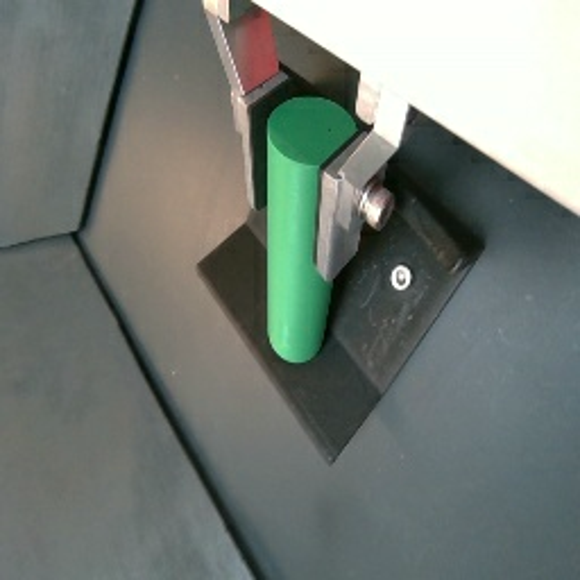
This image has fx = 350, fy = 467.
The distance between the camera and the spot at (354, 232) comes out to 0.13 m.
Looking through the camera, the spot at (211, 427) is about 0.28 m away.
In this photo, of the spot at (55, 30) and the spot at (458, 463), the one closer to the camera is the spot at (458, 463).
Measured from the camera, the spot at (114, 510) is 0.27 m away.
The spot at (209, 62) sits 0.25 m from the camera.
The estimated depth of the spot at (316, 431) from the camera is 0.19 m.
